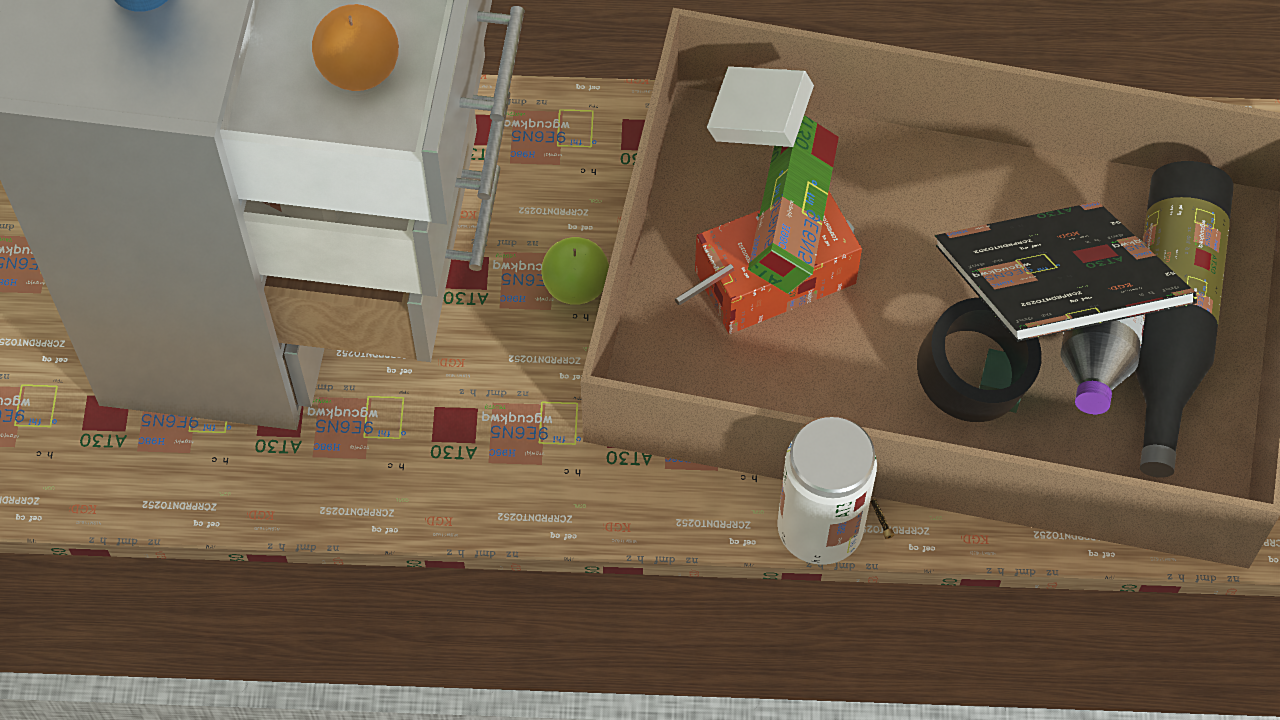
[request] How far away from the viewer does the box at (794, 208) sit? [centimetres]
[reply] 218 cm
[request] Let me know the depth of the bottle at (1189, 331). [centimetres]
[reply] 217 cm
[request] i need the depth for the point at (813, 166)
[centimetres]
[reply] 222 cm
[request] the point at (595, 364) further than 300 cm from cam
[reply] No
[request] How far from the bottle at (1189, 331) is the point at (595, 364)? [centimetres]
[reply] 53 cm
[request] what is distance of the point at (229, 261) to the camera
[centimetres]
[reply] 194 cm
[request] Would you say the point at (1192, 600) sits under 540 cm away from the camera?
[reply] Yes
